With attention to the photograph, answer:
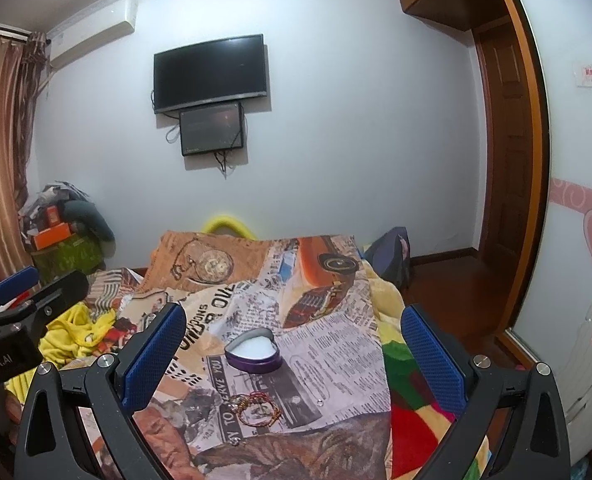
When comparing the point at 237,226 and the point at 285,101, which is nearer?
the point at 285,101

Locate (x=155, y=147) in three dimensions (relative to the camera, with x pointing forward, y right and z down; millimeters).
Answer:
(1427, -924, -606)

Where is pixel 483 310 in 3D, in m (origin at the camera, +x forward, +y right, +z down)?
(1.262, 1.193, 0.452)

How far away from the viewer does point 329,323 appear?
51.6 cm

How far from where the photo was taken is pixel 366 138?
155.0 centimetres

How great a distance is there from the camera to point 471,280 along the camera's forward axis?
161.5 cm

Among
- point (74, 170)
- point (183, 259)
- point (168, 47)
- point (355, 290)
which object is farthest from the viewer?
point (74, 170)

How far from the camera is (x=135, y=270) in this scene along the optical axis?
1051 millimetres

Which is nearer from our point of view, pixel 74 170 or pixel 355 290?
pixel 355 290

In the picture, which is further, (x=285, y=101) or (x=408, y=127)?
(x=408, y=127)

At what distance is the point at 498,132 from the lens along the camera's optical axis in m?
1.359

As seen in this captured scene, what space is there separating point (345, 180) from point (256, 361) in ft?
4.695

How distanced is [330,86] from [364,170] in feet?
1.974

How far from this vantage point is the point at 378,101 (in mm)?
1469

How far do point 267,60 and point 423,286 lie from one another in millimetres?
1842

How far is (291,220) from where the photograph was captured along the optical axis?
1.688 metres

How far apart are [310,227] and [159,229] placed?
1050mm

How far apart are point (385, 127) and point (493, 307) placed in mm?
1404

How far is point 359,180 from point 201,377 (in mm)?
1537

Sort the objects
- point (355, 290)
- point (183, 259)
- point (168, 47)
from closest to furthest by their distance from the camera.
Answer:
1. point (355, 290)
2. point (183, 259)
3. point (168, 47)

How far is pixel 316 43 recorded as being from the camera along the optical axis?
130.4 centimetres

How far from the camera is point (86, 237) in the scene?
1371 millimetres

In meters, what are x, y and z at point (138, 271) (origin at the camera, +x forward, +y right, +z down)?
(1.046, -0.745, 0.153)
